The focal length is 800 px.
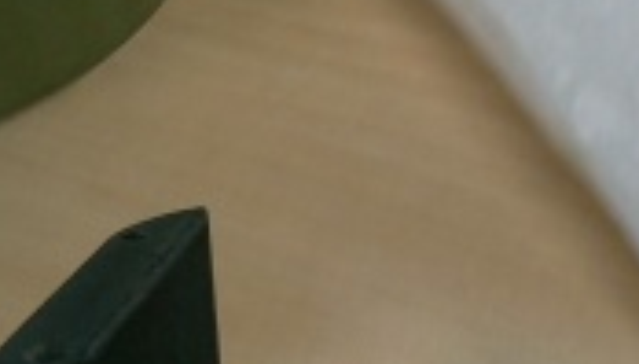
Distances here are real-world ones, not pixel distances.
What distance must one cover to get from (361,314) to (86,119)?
0.297 feet

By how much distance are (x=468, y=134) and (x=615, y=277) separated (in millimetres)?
48

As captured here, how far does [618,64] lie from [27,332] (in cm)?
15.4

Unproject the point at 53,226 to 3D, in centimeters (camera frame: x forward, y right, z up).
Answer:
(18.1, -5.7, -1.0)

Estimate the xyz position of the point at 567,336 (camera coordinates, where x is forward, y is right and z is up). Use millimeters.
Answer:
(143, 46, -29)

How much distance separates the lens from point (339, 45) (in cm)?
20.7

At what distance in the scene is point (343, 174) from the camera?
17.8cm

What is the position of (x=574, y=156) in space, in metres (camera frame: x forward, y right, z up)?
(0.170, 0.056, 0.006)

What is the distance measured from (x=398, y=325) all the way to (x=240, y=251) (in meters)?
0.038

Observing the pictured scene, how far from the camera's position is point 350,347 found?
0.491 feet

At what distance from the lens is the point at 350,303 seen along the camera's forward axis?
15.6 centimetres

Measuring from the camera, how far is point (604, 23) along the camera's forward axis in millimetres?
197

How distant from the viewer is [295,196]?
0.578ft

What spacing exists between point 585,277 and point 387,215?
0.141 feet

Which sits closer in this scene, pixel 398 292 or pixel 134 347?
pixel 134 347

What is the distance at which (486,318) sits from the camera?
0.149 meters

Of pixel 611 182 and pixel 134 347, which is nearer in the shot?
pixel 134 347

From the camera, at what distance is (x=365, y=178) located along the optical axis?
177mm

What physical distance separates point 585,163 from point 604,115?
15 millimetres

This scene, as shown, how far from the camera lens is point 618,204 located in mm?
159
